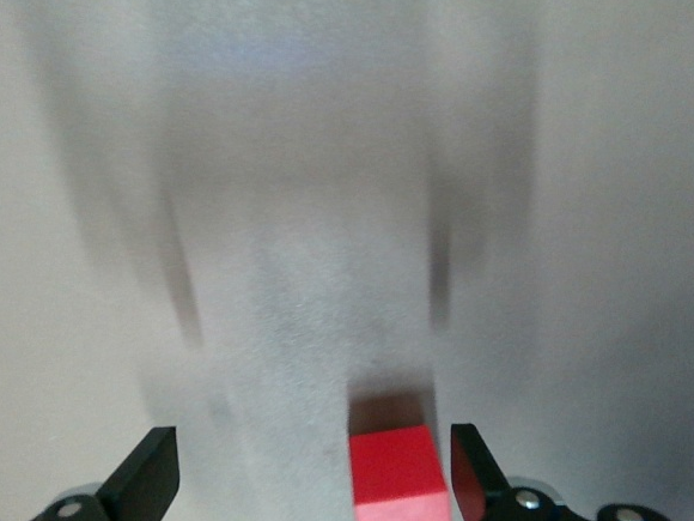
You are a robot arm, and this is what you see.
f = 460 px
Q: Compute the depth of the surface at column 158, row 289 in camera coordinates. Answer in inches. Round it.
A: 7 in
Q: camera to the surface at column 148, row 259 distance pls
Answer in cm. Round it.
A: 16 cm
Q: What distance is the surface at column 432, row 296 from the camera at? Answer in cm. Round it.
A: 18 cm
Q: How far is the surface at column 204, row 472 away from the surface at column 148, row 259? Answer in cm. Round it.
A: 10 cm
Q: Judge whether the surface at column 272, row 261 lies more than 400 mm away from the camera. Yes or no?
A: No
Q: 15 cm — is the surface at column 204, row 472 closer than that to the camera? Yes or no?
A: No
